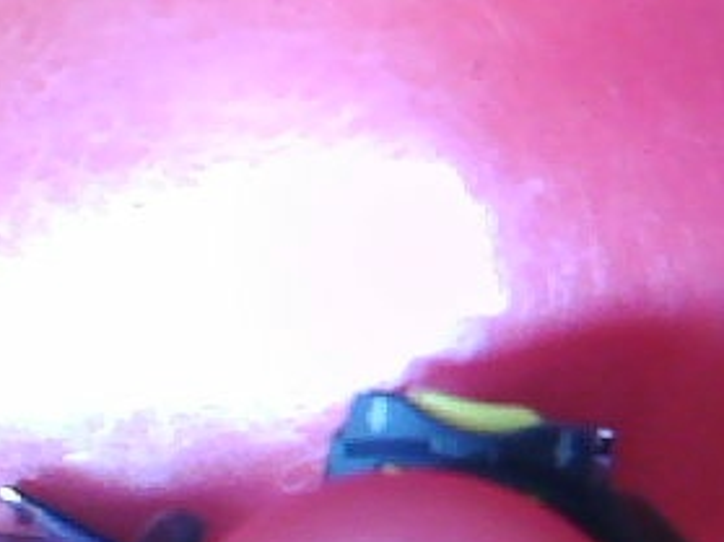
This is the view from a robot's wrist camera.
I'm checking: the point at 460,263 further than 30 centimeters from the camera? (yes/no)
no
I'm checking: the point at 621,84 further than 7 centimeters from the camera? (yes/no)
yes
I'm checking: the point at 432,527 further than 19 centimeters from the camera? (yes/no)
no
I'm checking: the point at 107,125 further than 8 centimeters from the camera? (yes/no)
yes
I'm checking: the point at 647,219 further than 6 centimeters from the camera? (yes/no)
yes
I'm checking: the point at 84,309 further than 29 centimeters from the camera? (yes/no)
no
